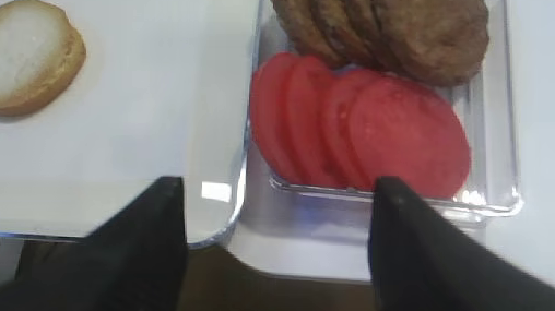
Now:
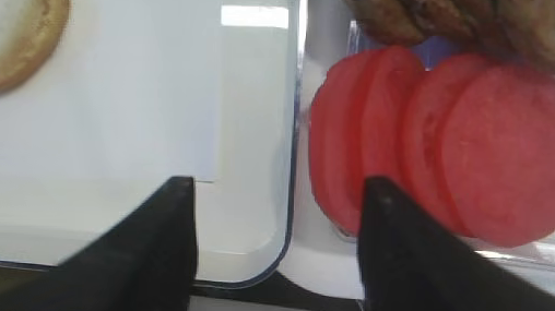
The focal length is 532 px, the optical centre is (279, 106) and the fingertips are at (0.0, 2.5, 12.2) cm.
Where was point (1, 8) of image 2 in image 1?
[34, 51]
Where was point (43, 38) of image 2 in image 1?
[63, 71]
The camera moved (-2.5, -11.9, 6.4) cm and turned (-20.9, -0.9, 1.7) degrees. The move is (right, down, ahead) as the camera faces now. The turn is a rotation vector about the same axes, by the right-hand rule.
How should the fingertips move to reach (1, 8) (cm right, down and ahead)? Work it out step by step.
Same point in image 1: (34, 51)
Lens distortion: small
Without the rotation = (34, 51) rotated by (20.9, 0.9, -1.7) degrees = (13, -153)
Disparity in y = -153 - 8 = -161 px
Pixels from centre = -153 - 106 = -259 px
Depth = (focal length * move down - pixels from centre * move ahead) / disparity = (532 * (-11.9) - (-259) * 6.4) / (-161) = (-6330.8 - (-1657.6)) / (-161) = -4673.2 / (-161) = 29.0 cm
Right of the camera: about -15.0 cm
Down from the camera: about -5.3 cm
Offset = (right, down, depth) - fingertips = (-15.0, -5.3, 29.0) - (0.0, 2.5, 12.2) = (-15.0, -7.8, 16.8) cm
Between the fingers? no
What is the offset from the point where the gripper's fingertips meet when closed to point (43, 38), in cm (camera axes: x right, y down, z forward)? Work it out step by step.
Same point in image 1: (63, 71)
Lens distortion: small
Without the rotation = (63, 71) rotated by (20.9, 0.9, -1.7) degrees = (49, -130)
Disparity in y = -130 - 38 = -168 px
Pixels from centre = -130 - 106 = -236 px
Depth = (focal length * move down - pixels from centre * move ahead) / disparity = (532 * (-11.9) - (-236) * 6.4) / (-168) = (-6330.8 - (-1510.4)) / (-168) = -4820.4 / (-168) = 28.7 cm
Right of the camera = (x - centre x) * depth / focal length = (43 - 279) * 28.7 / 532 = -12.7 cm
Down from the camera = (y - centre y) * depth / focal length = (38 - 106) * 28.7 / 532 = -3.7 cm
Offset = (right, down, depth) - fingertips = (-12.7, -3.7, 28.7) - (0.0, 2.5, 12.2) = (-12.7, -6.2, 16.5) cm
Between the fingers? no
